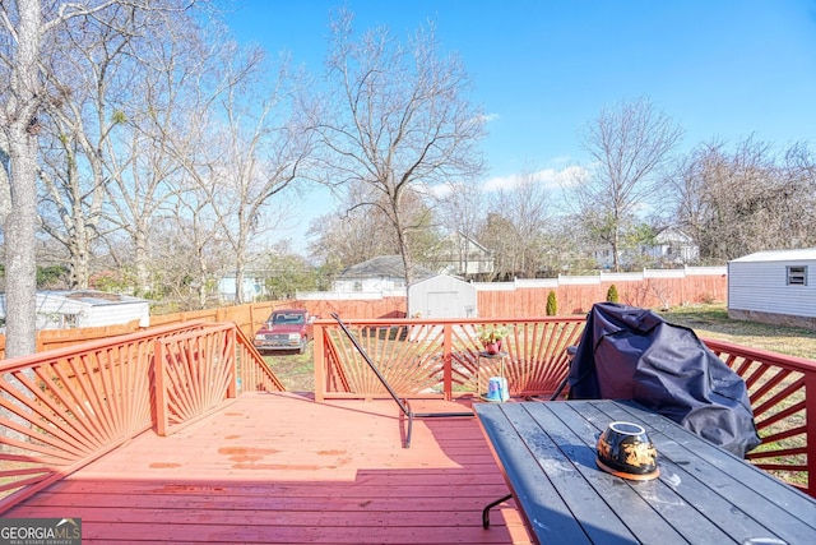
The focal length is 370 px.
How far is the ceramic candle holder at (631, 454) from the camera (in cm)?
123.4
